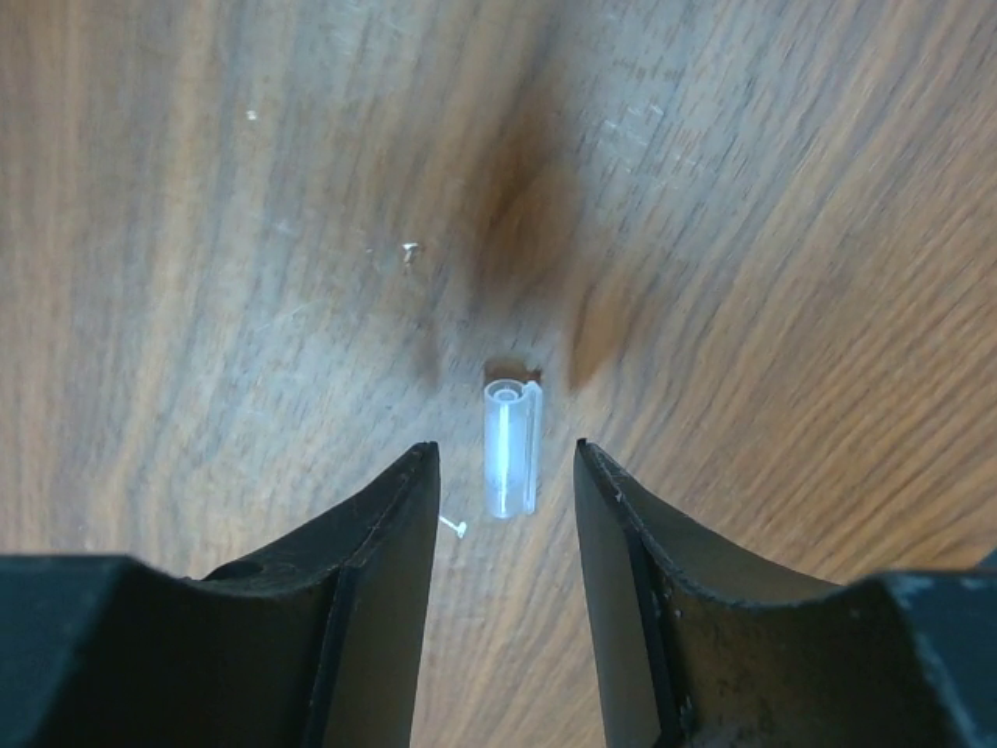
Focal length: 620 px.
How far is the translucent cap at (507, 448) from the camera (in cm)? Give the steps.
Physical span: about 1.5 cm
Opposite edges: (485, 448), (538, 448)
Span in the image = 538 - 485 = 53 px
Depth = focal length * physical span / span in the image = 620 * 1.5 / 53 = 17.5 cm
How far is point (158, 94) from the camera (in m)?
0.124
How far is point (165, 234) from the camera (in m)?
0.139
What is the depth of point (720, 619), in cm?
5.1
